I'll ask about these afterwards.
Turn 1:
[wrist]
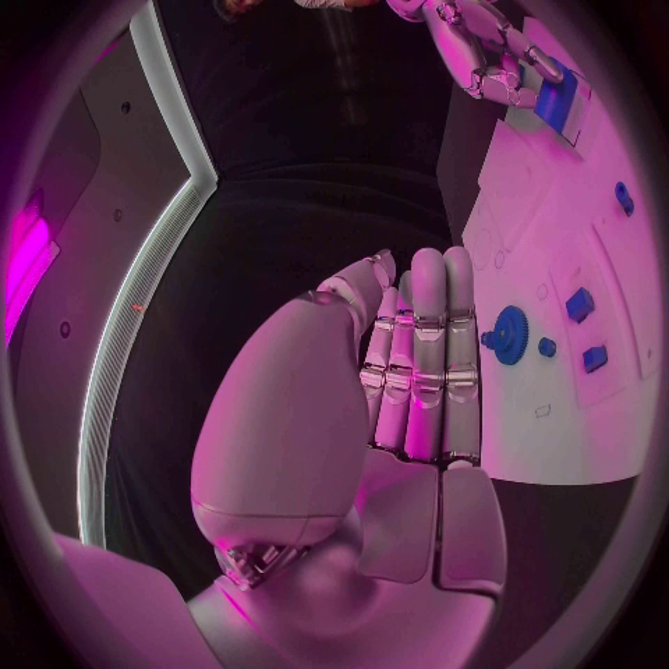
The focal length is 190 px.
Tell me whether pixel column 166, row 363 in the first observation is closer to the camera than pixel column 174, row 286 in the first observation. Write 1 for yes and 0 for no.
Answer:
1
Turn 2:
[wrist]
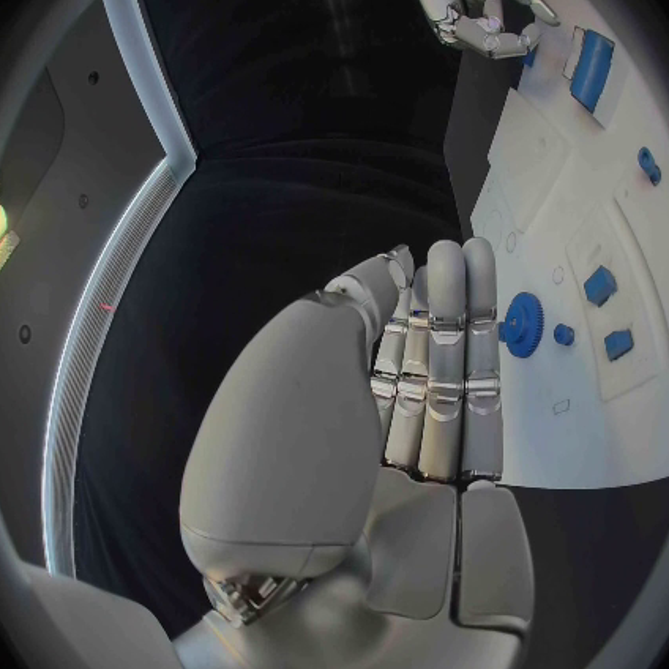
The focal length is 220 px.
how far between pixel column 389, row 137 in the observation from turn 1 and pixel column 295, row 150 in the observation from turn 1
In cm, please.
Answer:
61.2 centimeters.
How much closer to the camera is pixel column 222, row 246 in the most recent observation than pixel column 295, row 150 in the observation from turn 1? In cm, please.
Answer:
14.0 centimeters.
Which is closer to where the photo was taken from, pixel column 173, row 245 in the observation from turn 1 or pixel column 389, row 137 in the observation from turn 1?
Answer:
Pixel column 389, row 137 in the observation from turn 1.
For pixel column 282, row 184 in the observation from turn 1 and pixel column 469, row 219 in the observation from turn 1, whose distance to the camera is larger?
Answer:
Pixel column 282, row 184 in the observation from turn 1.
